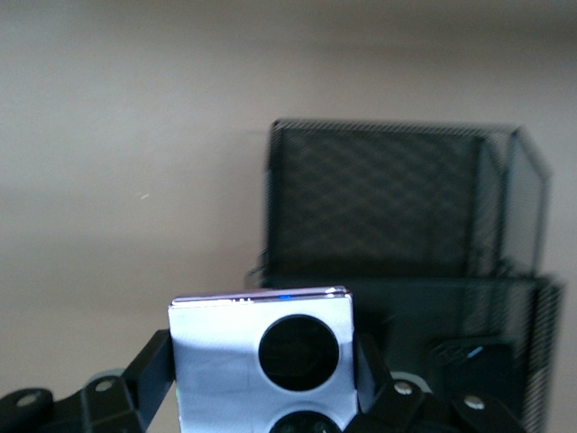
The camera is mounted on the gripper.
| camera range to pixel <540, 410> | 30.0 cm. |
| pixel <133, 253> distance to camera | 43.7 cm. |
| more remote of pixel <174, 308> and pixel <121, 252> | Pixel <121, 252>. |
| estimated depth of pixel <444, 327> | 31.0 cm. |
| pixel <96, 162> observed depth | 42.3 cm. |
| pixel <209, 297> depth from viewpoint | 14.7 cm. |
